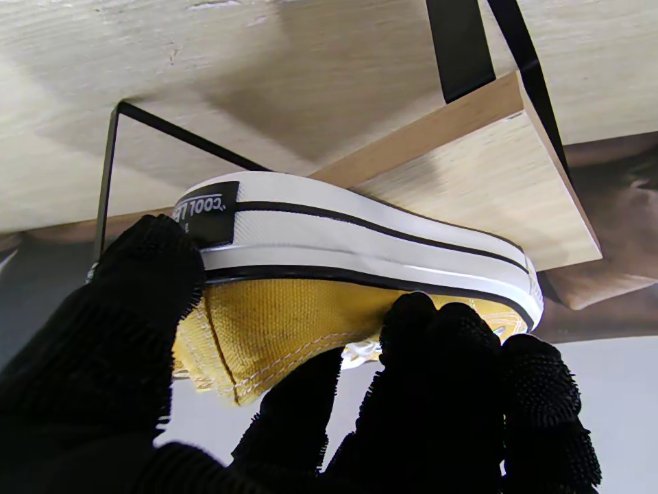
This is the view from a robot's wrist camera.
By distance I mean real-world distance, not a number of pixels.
Q1. Please compute the straight-line distance between point (83, 103) and point (53, 202).
A1. ~223 mm

Q2. Point (619, 79) closer than 600 mm to the lens?
A2. Yep

Q3. Where along the depth axis is point (83, 103), counting from the camera?
A3. ~316 mm

